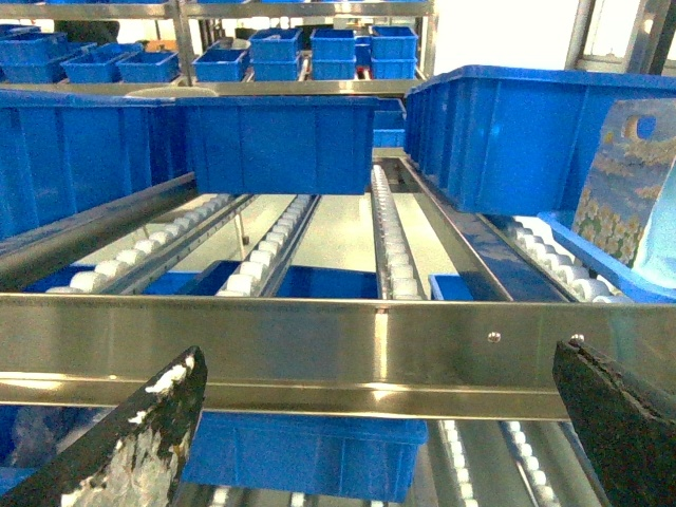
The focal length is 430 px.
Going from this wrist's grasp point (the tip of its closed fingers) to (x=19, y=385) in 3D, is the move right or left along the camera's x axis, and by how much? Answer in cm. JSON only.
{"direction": "left", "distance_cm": 26.9}

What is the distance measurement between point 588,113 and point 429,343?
1.189 ft

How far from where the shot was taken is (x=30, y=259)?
0.424 metres

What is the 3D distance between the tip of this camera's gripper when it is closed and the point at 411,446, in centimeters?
62.9

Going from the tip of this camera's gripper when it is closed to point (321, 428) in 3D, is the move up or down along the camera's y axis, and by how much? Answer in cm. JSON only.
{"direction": "down", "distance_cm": 22.8}

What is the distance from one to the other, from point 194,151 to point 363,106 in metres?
0.315

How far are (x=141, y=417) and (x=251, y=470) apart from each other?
2.432 ft

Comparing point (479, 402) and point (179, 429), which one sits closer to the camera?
point (179, 429)

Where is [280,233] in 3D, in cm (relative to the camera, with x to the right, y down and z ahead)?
(-10.4, -4.6, 64.9)

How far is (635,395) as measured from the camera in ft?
0.254

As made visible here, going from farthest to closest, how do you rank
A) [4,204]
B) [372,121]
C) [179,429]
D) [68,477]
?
[372,121]
[4,204]
[179,429]
[68,477]

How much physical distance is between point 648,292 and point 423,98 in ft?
2.057

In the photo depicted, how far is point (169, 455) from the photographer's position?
82 mm

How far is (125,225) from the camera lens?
577 millimetres

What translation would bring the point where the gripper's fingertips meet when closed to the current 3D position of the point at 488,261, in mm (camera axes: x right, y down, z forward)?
(118, -25, 287)

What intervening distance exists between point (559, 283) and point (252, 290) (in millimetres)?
297

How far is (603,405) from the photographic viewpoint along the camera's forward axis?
8.5cm

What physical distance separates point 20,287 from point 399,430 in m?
0.516

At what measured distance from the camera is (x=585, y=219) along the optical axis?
42.5 cm

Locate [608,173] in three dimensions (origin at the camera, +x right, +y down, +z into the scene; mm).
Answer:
(244, -85, 398)

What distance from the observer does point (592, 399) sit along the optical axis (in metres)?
0.090

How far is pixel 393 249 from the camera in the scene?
0.544m

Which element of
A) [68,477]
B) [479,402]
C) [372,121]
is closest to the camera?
[68,477]

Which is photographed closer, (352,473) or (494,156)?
(494,156)

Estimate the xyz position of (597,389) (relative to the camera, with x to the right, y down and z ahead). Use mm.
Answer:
(50, 26, 86)

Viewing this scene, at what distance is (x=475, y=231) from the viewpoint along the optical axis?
473 mm

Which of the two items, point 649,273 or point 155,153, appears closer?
point 649,273
